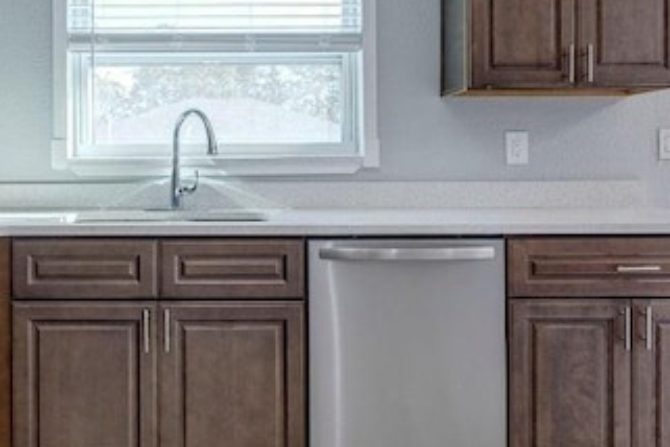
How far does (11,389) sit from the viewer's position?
8.02 ft

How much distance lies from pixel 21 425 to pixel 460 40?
189 cm

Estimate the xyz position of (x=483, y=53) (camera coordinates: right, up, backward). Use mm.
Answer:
(483, 565, -2840)

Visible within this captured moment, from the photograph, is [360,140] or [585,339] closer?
[585,339]

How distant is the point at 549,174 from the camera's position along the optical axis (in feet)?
10.8

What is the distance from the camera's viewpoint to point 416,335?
8.41 ft

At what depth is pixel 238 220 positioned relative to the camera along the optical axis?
8.92ft

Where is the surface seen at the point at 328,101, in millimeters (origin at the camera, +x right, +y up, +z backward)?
(-27, 466, -3214)

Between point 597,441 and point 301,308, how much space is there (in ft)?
3.14

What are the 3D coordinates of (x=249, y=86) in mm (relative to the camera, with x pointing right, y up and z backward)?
(-326, 519, -3163)

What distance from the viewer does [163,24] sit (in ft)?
10.1

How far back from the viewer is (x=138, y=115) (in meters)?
3.11

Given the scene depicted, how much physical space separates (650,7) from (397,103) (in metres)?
0.90

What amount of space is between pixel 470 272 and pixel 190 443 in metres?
0.97

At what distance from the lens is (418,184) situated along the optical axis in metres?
3.21

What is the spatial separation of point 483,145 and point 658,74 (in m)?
0.65

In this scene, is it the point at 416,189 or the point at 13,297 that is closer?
the point at 13,297

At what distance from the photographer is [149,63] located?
10.1 feet

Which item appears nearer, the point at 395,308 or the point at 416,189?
the point at 395,308

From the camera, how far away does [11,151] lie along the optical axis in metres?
3.04

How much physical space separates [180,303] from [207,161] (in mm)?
788
